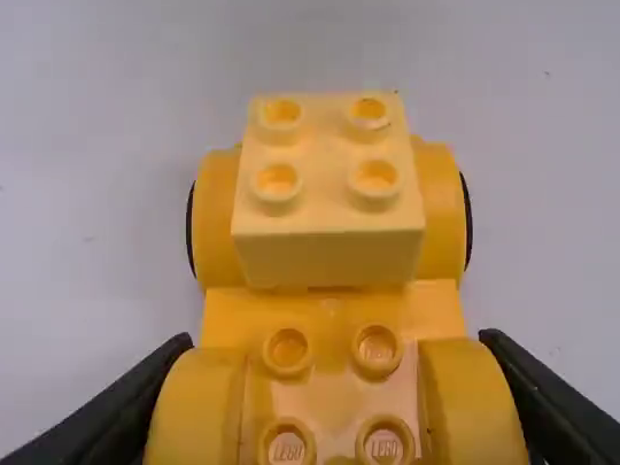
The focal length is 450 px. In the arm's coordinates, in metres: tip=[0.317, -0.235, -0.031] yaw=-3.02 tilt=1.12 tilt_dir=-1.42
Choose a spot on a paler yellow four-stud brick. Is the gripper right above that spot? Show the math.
Paler yellow four-stud brick: at (328, 190)
Where the gripper would land: (338, 356)
Error right in the image ≈ 0.001 m
Error up in the image ≈ 0.017 m
Image right, in the arm's axes = (cos(yaw), sin(yaw)) = (cos(-3.02), sin(-3.02)) = (-0.993, -0.121)
Image up, in the arm's axes = (-sin(yaw), cos(yaw)) = (0.121, -0.993)
Move = error right × image right + error up × image up = 0.001 × (-0.993, -0.121) + 0.017 × (0.121, -0.993) = (0.001, -0.017) m
Target = tip + move = (0.317, -0.235) + (0.001, -0.017) = (0.318, -0.252) m
Length of the move = √(0.001² + (-0.017)²) = 0.017 m
Lined up (within 0.02 m)? 0.017 < 0.02, so yes
